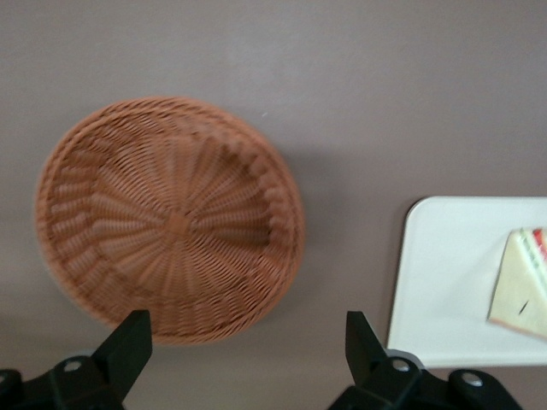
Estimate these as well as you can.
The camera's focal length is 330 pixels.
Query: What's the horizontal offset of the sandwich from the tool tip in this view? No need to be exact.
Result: For the sandwich: 34 cm right.
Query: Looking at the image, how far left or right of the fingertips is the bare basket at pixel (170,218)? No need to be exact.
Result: Maybe 11 cm left.
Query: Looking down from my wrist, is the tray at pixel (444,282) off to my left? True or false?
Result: false
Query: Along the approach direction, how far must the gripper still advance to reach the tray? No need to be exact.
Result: Estimated 29 cm.
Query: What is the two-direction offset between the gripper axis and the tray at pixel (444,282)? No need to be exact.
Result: Go 25 cm right and 10 cm down.
